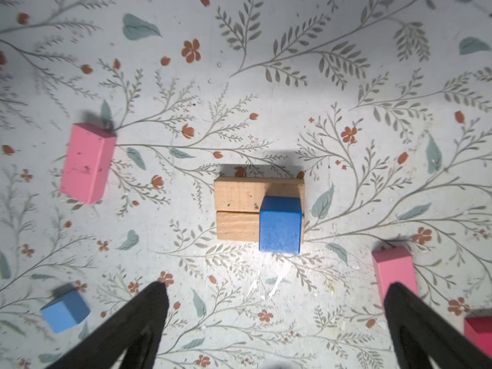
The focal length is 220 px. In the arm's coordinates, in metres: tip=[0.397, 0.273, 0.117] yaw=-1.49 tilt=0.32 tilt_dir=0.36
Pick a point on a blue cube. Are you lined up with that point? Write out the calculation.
Blue cube: at (280, 224)
Going straight down, the gripper lands at: (283, 227)
Offset right in the picture: about -0.002 m
Offset up in the picture: about 0.002 m
Picture right, in the arm's axes = (cos(yaw), sin(yaw)) = (cos(-1.49), sin(-1.49)) = (0.081, -0.997)
Picture up, in the arm's axes = (-sin(yaw), cos(yaw)) = (0.997, 0.081)
Move = offset right * picture right + offset up * picture up = -0.002 * (0.081, -0.997) + 0.002 * (0.997, 0.081) = (0.002, 0.002) m
New position = tip + move = (0.397, 0.273) + (0.002, 0.002) = (0.399, 0.275) m
Length of the move = sqrt(0.002^2 + 0.002^2) = 0.003 m
Lined up (within 0.02 m)? 0.003 < 0.02, so yes
